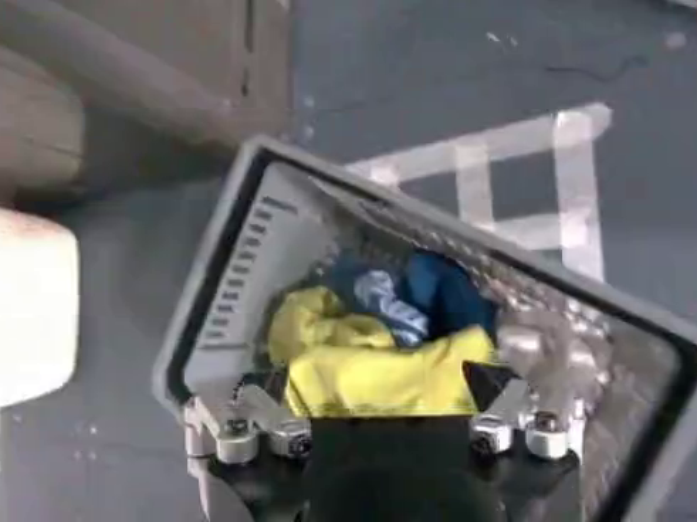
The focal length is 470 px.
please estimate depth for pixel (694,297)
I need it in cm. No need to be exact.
37 centimeters

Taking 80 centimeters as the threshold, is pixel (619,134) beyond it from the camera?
no

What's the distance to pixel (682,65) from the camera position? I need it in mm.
393 millimeters

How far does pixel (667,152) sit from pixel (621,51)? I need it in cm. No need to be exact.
10 centimeters

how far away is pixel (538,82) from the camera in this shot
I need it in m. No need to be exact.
0.45 meters

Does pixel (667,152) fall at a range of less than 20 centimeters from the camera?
no

